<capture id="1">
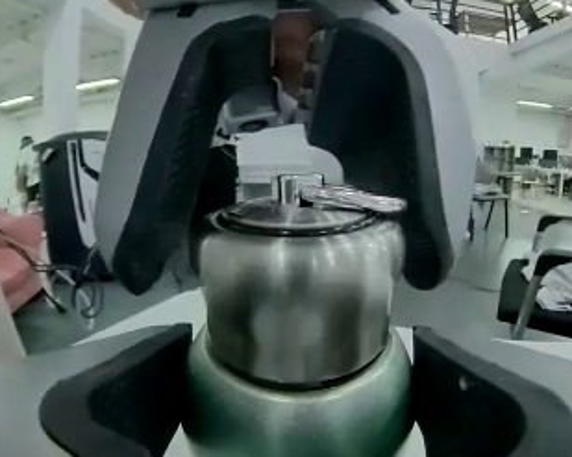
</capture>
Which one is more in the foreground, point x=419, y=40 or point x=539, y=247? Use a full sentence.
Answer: Depth-wise, of point x=419, y=40 and point x=539, y=247, the nearer is point x=419, y=40.
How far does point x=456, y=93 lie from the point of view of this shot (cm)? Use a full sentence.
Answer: In this image, the depth of point x=456, y=93 is roughly 9.4 cm.
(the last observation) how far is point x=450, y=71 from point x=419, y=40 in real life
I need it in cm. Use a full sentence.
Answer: The straight-line distance between point x=419, y=40 and point x=450, y=71 is 2.0 cm.
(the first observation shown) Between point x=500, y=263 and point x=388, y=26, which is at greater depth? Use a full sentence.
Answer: Between point x=388, y=26 and point x=500, y=263, the one that lies farther from the camera is point x=500, y=263.
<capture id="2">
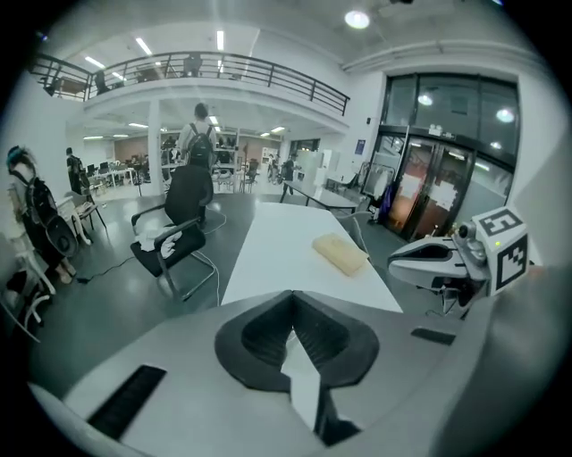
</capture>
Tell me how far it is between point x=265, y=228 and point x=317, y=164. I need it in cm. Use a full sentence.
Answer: The 3D distance between point x=265, y=228 and point x=317, y=164 comes to 497.1 cm.
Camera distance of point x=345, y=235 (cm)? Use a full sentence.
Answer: From the viewpoint of this photo, point x=345, y=235 is 91.4 cm away.
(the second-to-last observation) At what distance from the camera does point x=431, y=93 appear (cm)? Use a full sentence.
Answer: The estimated depth of point x=431, y=93 from the camera is 9.3 cm.
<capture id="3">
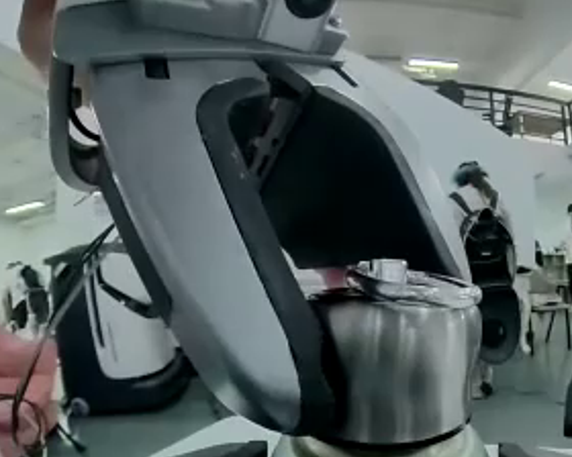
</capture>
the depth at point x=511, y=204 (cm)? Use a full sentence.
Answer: The camera is separated from point x=511, y=204 by 294.0 cm.
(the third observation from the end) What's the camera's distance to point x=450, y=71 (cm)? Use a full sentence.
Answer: The range from the camera to point x=450, y=71 is 9.5 cm.
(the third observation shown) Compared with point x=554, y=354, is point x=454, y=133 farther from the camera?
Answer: yes
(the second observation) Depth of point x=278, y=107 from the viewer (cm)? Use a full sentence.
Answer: Seen from the camera, point x=278, y=107 lies at a depth of 320.4 cm.
